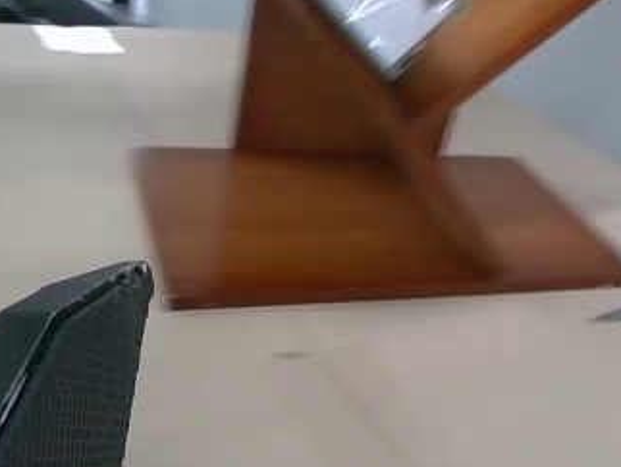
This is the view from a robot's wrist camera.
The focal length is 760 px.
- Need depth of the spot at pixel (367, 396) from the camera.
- 31.3 centimetres.
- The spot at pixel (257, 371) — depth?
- 31.4 centimetres.
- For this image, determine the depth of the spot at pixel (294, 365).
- 32.2 centimetres.
